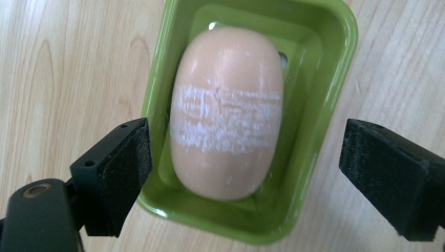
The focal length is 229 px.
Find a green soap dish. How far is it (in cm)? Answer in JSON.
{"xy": [324, 63], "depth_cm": 11.4}
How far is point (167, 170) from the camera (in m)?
0.135
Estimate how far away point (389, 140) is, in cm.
7.4
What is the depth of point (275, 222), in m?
0.119
